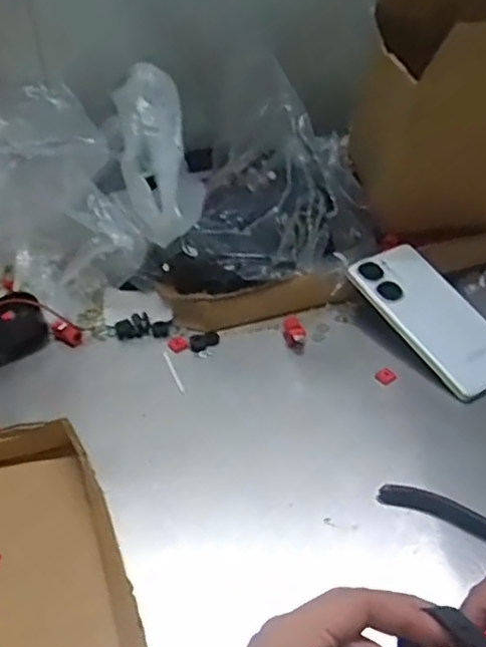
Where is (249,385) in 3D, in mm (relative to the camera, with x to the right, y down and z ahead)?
(5, 54, 556)

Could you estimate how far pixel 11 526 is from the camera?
16.64 inches

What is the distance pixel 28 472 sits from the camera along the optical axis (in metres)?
0.447

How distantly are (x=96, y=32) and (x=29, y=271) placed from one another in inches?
24.58

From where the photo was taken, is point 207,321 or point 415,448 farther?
point 207,321

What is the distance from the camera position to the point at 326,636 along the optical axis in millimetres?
285

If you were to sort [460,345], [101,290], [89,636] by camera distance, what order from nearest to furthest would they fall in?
[89,636] < [460,345] < [101,290]

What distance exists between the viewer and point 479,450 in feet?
1.663

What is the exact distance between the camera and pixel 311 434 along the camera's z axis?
1.718ft

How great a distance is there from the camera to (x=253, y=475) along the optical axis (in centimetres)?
48.0

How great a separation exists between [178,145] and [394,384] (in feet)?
0.890

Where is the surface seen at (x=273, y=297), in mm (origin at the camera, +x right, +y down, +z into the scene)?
(28, -21, 617)

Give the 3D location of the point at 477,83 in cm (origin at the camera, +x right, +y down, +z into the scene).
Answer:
(18.4, -18.4, 56.2)

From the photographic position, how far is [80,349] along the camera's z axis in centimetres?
57.5

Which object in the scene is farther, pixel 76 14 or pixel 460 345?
pixel 76 14

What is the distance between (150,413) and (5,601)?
18.2 cm

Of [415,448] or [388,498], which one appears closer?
[388,498]

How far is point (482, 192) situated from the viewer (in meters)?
0.647

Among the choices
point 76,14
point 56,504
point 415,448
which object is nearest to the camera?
point 56,504

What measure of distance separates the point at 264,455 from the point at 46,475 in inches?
6.35

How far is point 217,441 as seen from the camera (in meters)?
0.503

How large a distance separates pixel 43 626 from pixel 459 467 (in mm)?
311

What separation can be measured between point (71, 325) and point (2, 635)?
27.6 cm
